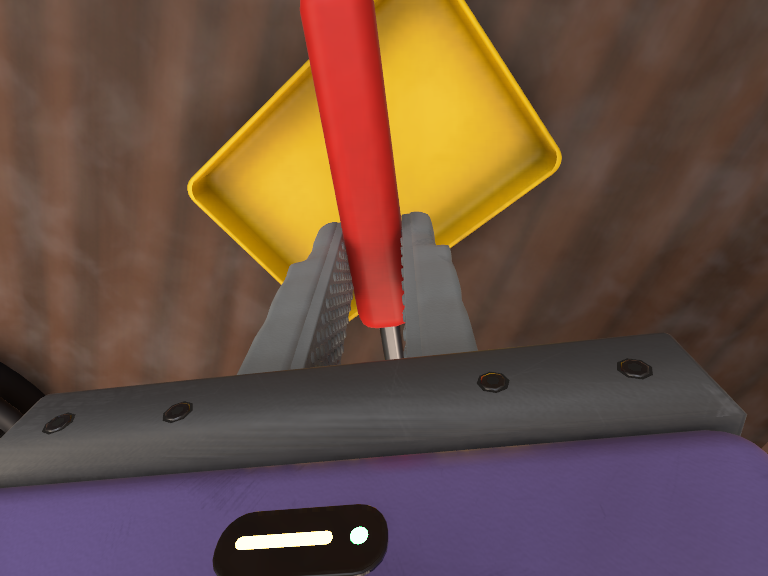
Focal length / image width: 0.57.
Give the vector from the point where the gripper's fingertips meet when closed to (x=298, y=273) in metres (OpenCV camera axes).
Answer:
(-0.024, 0.013, -0.044)

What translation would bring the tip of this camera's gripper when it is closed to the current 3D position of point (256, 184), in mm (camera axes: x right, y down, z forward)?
(-79, -48, 101)

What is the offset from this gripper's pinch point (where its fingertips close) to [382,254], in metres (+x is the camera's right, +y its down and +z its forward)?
(0.002, 0.006, -0.022)

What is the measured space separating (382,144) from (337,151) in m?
0.015

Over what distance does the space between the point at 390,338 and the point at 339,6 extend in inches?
4.87

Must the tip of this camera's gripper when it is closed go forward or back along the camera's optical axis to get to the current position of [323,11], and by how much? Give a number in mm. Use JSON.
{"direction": "back", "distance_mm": 57}

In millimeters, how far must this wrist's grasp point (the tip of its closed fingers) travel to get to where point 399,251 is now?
22

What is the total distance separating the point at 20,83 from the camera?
0.864ft

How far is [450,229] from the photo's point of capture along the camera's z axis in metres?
0.289

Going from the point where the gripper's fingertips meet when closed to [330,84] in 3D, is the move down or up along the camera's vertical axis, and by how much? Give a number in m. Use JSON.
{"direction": "up", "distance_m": 0.044}

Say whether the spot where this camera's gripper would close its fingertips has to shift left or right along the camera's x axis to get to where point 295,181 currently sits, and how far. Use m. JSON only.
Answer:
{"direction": "left", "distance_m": 0.054}

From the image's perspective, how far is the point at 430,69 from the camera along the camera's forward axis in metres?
0.253

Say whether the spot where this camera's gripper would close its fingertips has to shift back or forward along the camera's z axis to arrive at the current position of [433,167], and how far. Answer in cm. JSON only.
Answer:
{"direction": "forward", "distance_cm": 9.4}

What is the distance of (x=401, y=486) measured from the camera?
5.3 centimetres

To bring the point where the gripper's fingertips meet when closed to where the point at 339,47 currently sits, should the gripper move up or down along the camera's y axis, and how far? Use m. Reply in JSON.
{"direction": "up", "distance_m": 0.053}

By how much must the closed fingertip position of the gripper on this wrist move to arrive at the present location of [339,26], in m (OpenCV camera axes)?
(-0.010, -0.058, -0.055)

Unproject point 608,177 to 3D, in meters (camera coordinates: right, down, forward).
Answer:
(0.141, -0.070, 0.283)

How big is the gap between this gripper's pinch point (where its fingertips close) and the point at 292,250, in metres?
0.136

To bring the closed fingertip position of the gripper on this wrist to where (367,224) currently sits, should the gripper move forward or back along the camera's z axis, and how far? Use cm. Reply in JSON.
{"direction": "back", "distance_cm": 2.7}

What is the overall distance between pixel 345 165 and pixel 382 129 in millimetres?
17
